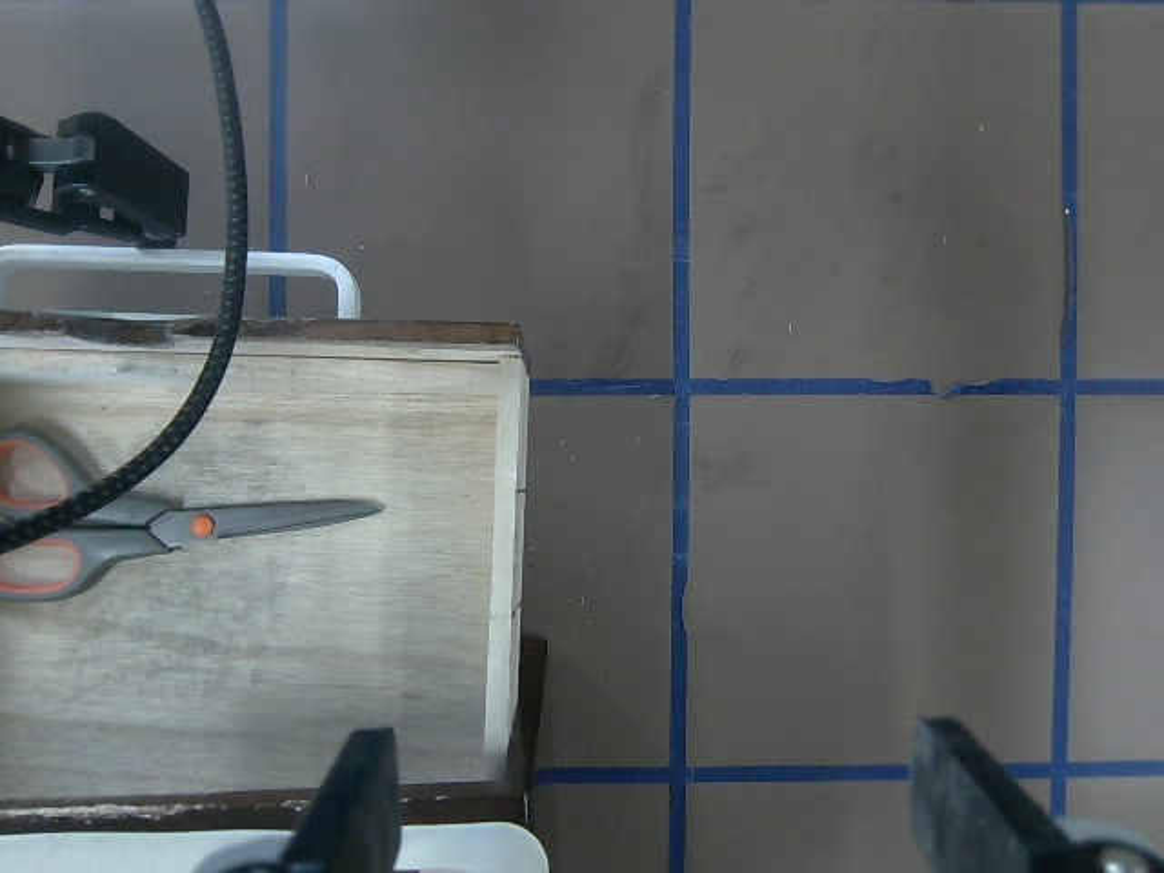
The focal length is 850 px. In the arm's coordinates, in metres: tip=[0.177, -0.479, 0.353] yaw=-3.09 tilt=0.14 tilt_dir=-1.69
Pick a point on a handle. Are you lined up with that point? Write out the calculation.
Handle: at (22, 255)
Spot straight below the gripper: (597, 556)
Gap right in the image ≈ -0.249 m
Gap up in the image ≈ 0.150 m
Image right, in the arm's axes = (cos(yaw), sin(yaw)) = (cos(-3.09), sin(-3.09)) = (-0.999, -0.052)
Image up, in the arm's axes = (-sin(yaw), cos(yaw)) = (0.052, -0.999)
Move = gap right × image right + gap up × image up = -0.249 × (-0.999, -0.052) + 0.150 × (0.052, -0.999) = (0.257, -0.137) m
New position = tip + move = (0.177, -0.479) + (0.257, -0.137) = (0.434, -0.616) m
Distance to move = √(0.257² + (-0.137)²) = 0.291 m
Lined up (within 0.02 m)? 0.291 ≥ 0.02, so no
